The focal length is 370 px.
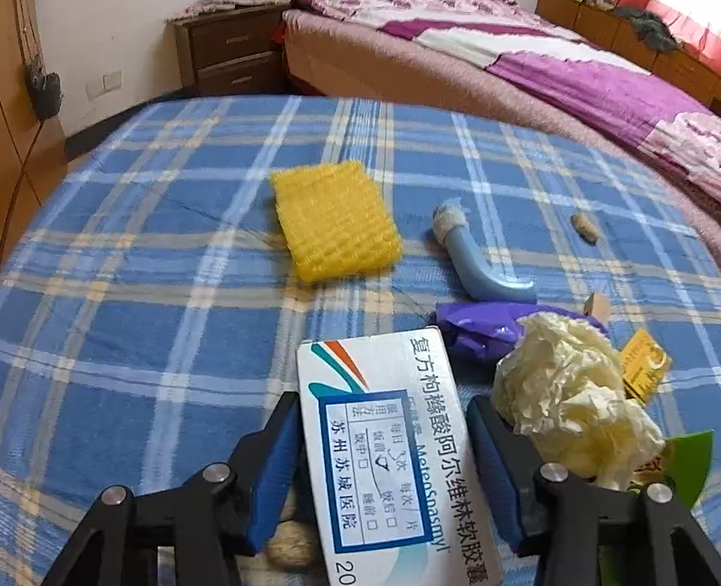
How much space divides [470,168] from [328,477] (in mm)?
233

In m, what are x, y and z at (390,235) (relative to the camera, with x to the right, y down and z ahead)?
(0.015, -0.028, 0.178)

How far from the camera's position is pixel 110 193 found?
0.218 m

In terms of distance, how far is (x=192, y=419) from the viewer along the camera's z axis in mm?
129

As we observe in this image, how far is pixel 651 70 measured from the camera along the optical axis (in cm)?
175.4

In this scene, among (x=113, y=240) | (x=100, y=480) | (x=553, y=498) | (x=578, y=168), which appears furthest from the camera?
(x=578, y=168)

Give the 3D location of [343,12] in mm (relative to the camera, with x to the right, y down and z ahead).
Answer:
(-91, -1087, 1138)

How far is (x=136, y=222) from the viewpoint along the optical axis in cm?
19.9

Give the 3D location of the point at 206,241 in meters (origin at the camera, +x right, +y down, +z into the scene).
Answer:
(-0.084, -0.028, 0.189)

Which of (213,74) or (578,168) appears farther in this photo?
(213,74)

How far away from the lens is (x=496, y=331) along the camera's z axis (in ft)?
0.452

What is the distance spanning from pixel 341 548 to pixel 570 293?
17.2cm

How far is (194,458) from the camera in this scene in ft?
0.392

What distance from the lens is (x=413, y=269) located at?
0.608 feet

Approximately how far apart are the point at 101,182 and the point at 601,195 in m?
0.402

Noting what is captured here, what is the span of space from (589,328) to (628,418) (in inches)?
1.49

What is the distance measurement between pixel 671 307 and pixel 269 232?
0.845 feet

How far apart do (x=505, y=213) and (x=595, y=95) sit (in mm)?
705

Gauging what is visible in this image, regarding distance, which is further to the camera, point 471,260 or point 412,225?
point 412,225

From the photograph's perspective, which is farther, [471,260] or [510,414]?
[471,260]

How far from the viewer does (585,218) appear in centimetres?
22.0

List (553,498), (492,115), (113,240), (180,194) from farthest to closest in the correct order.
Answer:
(492,115)
(180,194)
(113,240)
(553,498)

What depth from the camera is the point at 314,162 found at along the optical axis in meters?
0.243
